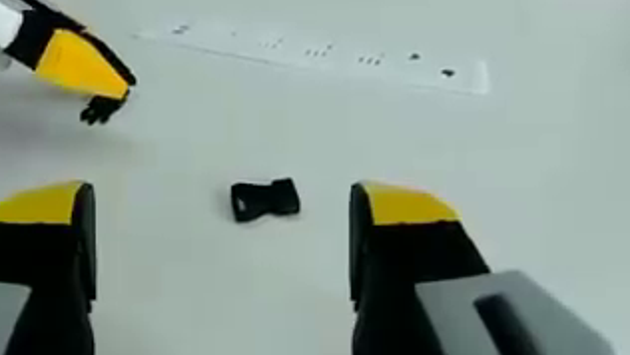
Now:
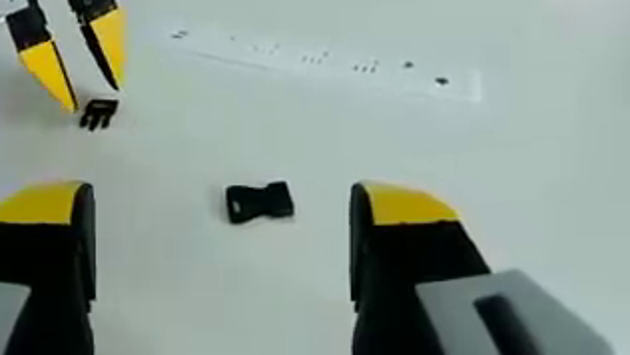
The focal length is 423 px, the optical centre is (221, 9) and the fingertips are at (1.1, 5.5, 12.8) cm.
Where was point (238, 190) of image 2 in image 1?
[243, 188]
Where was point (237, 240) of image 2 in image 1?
[241, 239]
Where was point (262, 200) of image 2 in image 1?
[267, 197]
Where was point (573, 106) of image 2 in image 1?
[581, 98]
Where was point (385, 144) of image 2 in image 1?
[391, 138]
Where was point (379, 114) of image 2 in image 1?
[384, 108]
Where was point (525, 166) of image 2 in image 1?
[534, 161]
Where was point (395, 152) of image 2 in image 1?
[400, 146]
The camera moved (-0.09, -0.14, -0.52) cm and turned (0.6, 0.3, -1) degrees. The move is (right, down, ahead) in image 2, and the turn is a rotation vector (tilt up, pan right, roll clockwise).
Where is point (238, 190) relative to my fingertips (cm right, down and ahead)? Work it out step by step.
Match in image 1: (243, 188)
Lens distortion: small
With the camera's turn undone = (243, 188) rotated by (-0.6, -0.3, 1) degrees = (238, 194)
Disparity in y = 194 - 190 = 4 px, too small to triangulate
Depth ≈ 18.0 cm
Right of the camera ≈ 0.8 cm
Down from the camera ≈ 8.2 cm
From the fingertips = (right, down, depth) - fingertips = (0.8, 8.2, 18.0) - (1.1, 5.5, 12.8) = (-0.3, 2.7, 5.2) cm
Between the fingers? no
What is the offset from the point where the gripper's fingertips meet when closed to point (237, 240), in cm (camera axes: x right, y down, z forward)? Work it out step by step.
Match in image 1: (241, 239)
Lens distortion: too large to triangulate
Depth ≈ 15.8 cm
Right of the camera ≈ 0.7 cm
Down from the camera ≈ 9.7 cm
From the fingertips = (right, down, depth) - fingertips = (0.7, 9.7, 15.8) - (1.1, 5.5, 12.8) = (-0.4, 4.2, 3.0) cm
Between the fingers? no
